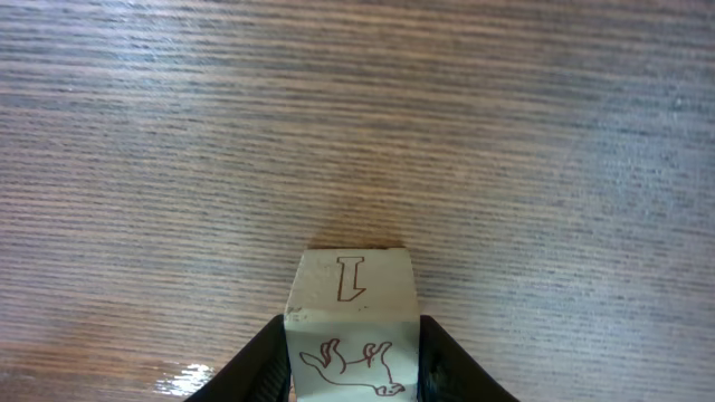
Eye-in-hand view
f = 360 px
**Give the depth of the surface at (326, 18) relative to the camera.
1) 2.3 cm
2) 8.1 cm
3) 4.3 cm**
2

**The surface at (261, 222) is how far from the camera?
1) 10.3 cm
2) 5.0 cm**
1

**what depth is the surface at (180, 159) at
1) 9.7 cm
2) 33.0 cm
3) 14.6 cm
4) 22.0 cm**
1

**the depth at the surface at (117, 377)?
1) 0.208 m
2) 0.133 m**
2

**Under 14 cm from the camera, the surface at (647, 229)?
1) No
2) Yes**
2

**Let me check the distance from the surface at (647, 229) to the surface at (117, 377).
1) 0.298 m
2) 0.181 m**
2

